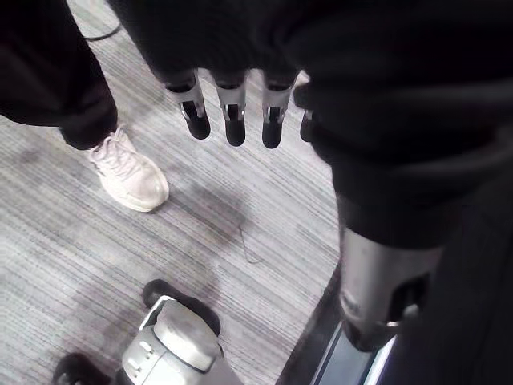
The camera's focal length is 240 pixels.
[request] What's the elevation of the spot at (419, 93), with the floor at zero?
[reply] Relative to the floor, the height of the spot at (419, 93) is 54.3 cm.
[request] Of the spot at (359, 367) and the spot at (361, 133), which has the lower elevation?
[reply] Of the spot at (359, 367) and the spot at (361, 133), the spot at (359, 367) is lower.
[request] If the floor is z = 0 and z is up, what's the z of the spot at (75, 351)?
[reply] Measured up from the floor, the spot at (75, 351) is at 0.0 cm.
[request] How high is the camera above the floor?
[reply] The lens's height over the floor is 58.0 cm.
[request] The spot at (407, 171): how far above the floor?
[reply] Relative to the floor, the height of the spot at (407, 171) is 53.2 cm.
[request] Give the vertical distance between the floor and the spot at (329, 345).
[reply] The spot at (329, 345) is 13.0 cm above the floor.
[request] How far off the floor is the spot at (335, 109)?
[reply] Relative to the floor, the height of the spot at (335, 109) is 52.8 cm.
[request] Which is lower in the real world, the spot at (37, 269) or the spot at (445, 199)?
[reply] The one that's lower is the spot at (37, 269).
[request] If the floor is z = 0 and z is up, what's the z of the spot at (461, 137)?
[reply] The spot at (461, 137) is 54.1 cm above the floor.
